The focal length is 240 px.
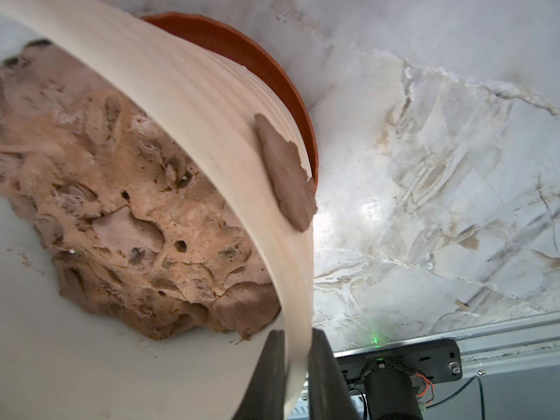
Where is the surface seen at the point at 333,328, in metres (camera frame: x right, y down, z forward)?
(0.072, 0.147, 0.311)

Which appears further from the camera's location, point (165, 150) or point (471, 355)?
point (471, 355)

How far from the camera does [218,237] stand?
130mm

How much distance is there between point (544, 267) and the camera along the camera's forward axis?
234 millimetres

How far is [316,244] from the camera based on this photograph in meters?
0.261

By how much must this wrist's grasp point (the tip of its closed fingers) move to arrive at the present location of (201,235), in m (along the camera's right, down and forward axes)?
(-0.050, -0.037, 0.035)

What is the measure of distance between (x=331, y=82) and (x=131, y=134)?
0.154m

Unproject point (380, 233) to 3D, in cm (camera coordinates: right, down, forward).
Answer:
(10.9, 2.4, 24.5)

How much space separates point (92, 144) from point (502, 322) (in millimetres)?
423

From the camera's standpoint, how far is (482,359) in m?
0.295

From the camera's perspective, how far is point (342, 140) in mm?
213

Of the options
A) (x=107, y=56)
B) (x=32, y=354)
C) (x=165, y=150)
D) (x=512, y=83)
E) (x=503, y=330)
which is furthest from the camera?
(x=503, y=330)

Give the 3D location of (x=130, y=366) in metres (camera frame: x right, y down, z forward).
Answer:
(-0.096, 0.095, 0.161)

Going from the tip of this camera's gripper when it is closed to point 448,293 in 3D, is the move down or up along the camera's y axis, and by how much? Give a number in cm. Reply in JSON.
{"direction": "down", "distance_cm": 4.2}

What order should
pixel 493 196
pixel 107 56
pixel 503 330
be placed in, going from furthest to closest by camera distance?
1. pixel 503 330
2. pixel 493 196
3. pixel 107 56

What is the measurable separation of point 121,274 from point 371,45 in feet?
0.765

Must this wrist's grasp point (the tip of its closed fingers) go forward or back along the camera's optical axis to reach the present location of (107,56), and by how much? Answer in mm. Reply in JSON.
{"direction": "back", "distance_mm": 33}

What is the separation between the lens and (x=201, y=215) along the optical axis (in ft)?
0.414

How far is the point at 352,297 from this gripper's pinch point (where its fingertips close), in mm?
214

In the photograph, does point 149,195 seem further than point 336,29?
No

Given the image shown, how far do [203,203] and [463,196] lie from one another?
23.7 cm

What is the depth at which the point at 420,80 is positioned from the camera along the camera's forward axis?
184 mm

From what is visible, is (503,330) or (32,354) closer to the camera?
(32,354)

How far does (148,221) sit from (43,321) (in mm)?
97

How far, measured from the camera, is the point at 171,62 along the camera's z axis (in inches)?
2.90

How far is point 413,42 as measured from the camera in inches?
6.90
